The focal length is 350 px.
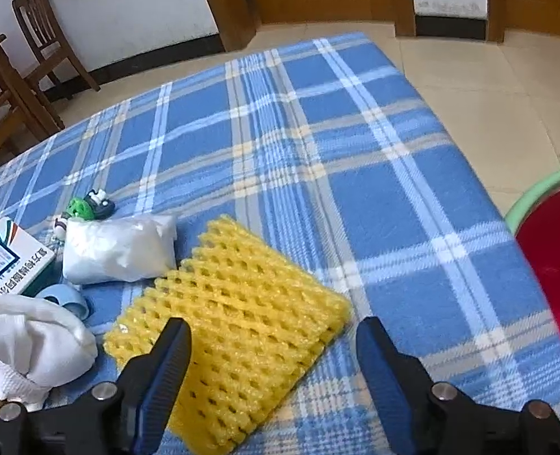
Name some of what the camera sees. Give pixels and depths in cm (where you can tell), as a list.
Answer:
- white cloth (38,347): 12.1 cm
- white bag (122,249): 15.1 cm
- yellow foam net (237,328)

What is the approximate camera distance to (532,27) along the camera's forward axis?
4.132ft

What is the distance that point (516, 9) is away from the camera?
4.007 ft

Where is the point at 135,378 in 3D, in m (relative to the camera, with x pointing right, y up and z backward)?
(-0.039, -0.040, -0.081)

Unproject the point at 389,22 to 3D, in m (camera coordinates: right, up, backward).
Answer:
(0.583, 1.082, -1.537)

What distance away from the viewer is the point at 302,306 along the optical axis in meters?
0.125

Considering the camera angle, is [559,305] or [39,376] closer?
[39,376]

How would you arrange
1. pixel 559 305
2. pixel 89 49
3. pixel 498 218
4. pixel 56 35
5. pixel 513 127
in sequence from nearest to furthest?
pixel 498 218, pixel 559 305, pixel 513 127, pixel 56 35, pixel 89 49

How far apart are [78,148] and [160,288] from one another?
22.5cm

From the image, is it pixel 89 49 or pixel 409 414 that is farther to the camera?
pixel 89 49

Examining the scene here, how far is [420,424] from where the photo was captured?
6.6 cm

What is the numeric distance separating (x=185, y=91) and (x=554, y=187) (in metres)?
0.310

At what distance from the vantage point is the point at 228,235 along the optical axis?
15.1cm

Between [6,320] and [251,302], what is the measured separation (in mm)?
109

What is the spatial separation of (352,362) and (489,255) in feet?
0.246

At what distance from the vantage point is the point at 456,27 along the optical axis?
1.274m

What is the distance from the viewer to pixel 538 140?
864 mm

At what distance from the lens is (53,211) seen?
0.238 metres
